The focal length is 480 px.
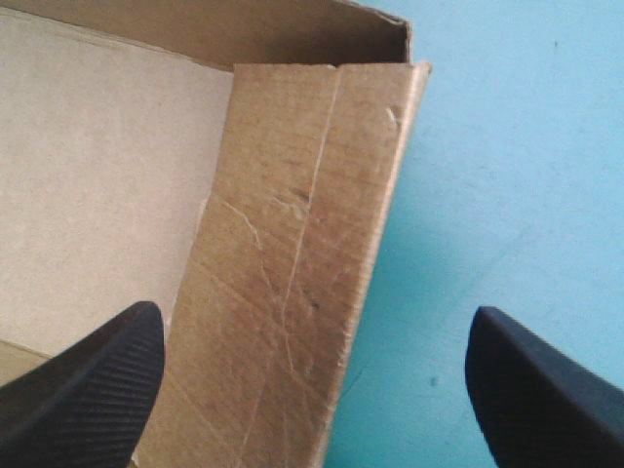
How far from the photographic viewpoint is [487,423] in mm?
110

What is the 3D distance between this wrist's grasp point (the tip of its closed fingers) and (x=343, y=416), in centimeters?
14.2

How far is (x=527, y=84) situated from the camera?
0.227 m

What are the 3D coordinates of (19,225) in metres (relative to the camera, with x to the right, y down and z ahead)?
(-0.153, 0.008, 0.256)

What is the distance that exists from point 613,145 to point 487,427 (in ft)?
0.559

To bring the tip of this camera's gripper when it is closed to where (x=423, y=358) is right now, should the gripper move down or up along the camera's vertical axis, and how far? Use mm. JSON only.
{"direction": "down", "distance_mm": 40}

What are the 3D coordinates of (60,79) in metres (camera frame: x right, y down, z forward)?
(-0.129, -0.068, 0.250)

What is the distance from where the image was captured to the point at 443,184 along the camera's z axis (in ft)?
0.768

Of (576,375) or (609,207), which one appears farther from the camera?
(609,207)

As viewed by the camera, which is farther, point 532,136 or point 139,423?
point 532,136

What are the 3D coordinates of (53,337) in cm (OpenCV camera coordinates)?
(-13.6, 6.7, 25.7)

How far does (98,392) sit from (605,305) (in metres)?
0.224

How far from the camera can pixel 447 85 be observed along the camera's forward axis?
23.2cm

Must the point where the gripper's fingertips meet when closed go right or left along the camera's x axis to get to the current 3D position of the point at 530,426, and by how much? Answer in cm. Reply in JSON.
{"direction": "right", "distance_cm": 4.0}

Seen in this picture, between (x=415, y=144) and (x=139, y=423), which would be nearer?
(x=139, y=423)

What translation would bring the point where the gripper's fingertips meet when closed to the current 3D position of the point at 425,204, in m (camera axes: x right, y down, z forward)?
(0.055, -0.036, 0.113)

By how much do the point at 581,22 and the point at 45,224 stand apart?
28.1 cm

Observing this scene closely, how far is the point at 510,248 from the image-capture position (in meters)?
0.231

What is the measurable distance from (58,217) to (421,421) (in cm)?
21.2

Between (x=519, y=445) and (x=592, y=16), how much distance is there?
20.5 cm

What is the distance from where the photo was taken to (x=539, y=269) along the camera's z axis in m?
0.230

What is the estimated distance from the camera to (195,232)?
23.7cm

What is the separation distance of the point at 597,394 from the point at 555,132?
0.174 m

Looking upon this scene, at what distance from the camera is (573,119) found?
22.5 centimetres

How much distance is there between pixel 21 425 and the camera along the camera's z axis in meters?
0.068
